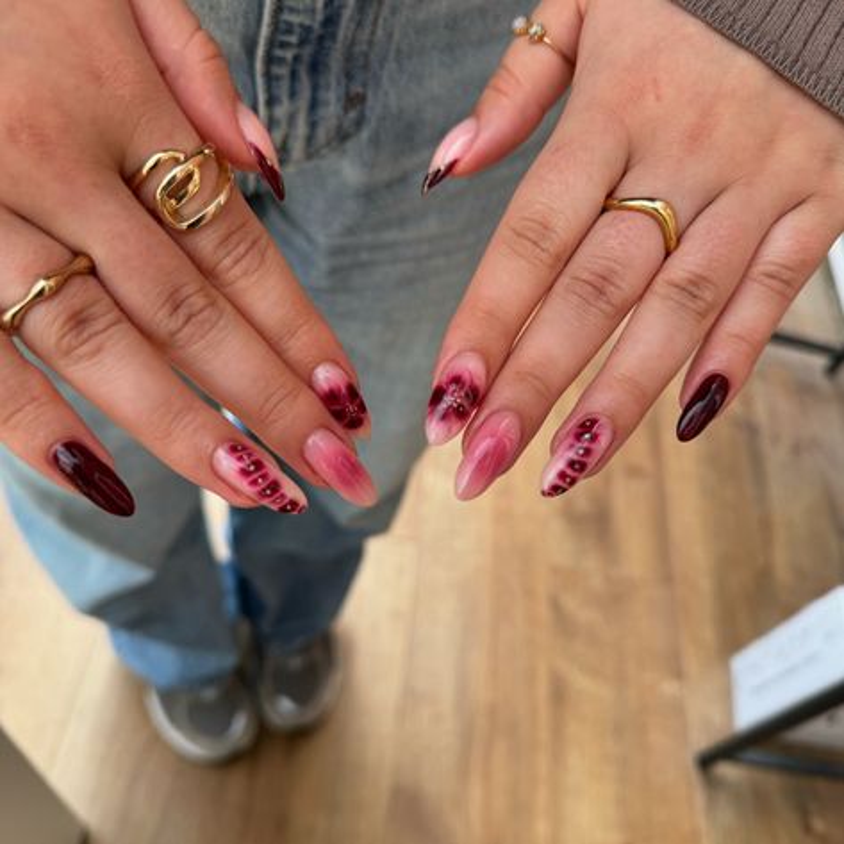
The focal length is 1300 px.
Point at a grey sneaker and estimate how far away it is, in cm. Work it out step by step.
Pixel: (206, 719)
Endpoints: (147, 711), (257, 727)
Size in pixels = sqrt((257 - 147)^2 + (727 - 711)^2) = 111 px
Real size: about 9.8 cm
Distance = focal length * real size / size in pixels = 1300 * 9.8 / 111 = 114.8 cm
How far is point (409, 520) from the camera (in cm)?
134.3
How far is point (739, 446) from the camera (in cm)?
148.3
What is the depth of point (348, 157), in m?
0.73
